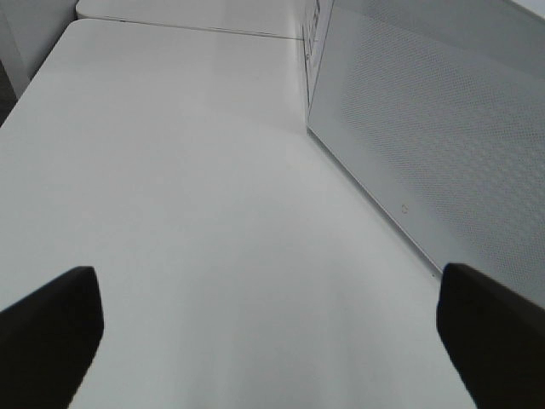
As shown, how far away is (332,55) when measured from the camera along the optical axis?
41.6 cm

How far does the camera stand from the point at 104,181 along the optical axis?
1.349 ft

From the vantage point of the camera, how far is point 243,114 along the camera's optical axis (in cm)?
49.9

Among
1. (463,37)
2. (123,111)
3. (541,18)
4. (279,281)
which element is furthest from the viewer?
(123,111)

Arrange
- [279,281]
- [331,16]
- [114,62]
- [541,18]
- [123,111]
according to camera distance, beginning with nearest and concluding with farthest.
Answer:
[541,18] < [279,281] < [331,16] < [123,111] < [114,62]

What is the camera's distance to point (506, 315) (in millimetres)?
92

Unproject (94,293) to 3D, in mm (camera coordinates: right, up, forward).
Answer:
(-48, -30, 116)

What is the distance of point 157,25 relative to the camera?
2.060 feet

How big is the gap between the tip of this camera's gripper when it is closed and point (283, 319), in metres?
0.221

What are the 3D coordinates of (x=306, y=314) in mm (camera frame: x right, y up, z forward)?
(29, -102, 334)

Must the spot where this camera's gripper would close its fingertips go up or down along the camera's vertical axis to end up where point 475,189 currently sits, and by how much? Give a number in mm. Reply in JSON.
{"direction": "up", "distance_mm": 29}

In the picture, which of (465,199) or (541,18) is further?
(465,199)

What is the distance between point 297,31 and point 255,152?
290mm

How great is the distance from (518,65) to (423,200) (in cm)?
14.0

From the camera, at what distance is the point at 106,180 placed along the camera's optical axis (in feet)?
1.352

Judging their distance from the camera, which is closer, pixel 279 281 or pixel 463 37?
pixel 463 37

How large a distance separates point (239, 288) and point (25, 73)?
421 mm

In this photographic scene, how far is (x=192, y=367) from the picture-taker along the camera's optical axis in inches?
11.82

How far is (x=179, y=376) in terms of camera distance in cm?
29.6

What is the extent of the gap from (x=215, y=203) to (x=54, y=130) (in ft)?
0.657

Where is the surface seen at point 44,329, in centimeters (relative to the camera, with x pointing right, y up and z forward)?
(-4.9, -3.1, 9.2)

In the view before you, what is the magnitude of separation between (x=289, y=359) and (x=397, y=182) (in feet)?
0.622

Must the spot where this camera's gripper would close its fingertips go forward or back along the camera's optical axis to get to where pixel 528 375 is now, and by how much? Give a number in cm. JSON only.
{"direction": "back", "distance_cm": 3.6}

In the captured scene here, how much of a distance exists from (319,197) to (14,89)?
43.7 cm

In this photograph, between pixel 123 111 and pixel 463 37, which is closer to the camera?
pixel 463 37

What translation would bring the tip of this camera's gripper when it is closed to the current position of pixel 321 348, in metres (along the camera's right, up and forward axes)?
(0.038, -0.090, 0.196)

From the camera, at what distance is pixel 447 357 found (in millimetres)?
321
